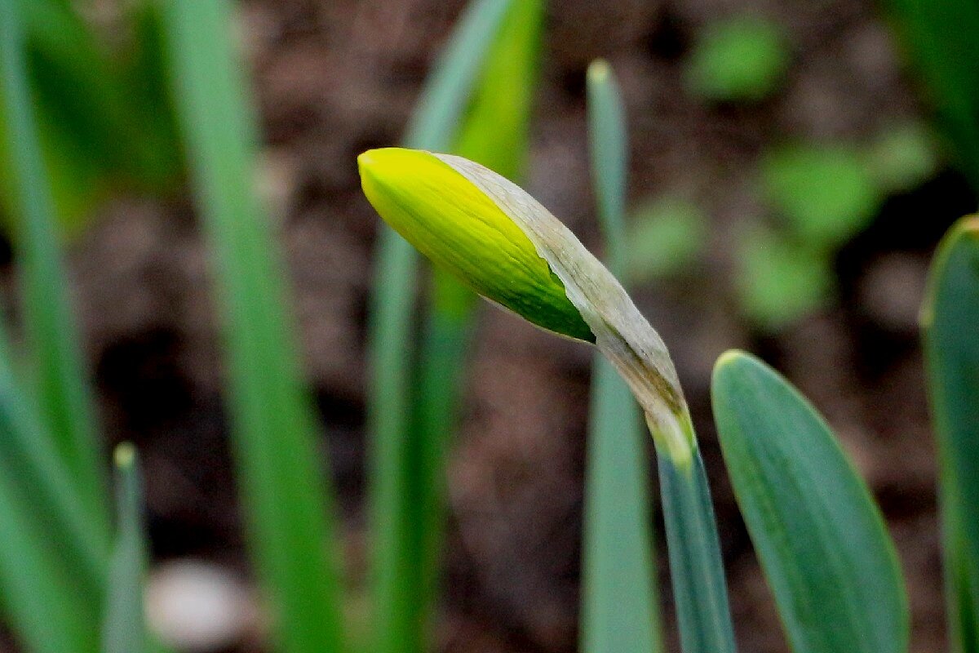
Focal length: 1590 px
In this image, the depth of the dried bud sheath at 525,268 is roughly 7.0 inches.
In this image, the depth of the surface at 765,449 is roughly 8.1 inches.
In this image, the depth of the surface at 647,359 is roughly 7.3 inches.
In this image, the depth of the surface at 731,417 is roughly 8.1 inches.
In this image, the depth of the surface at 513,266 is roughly 7.0 inches.
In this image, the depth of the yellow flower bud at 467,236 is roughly 6.9 inches.
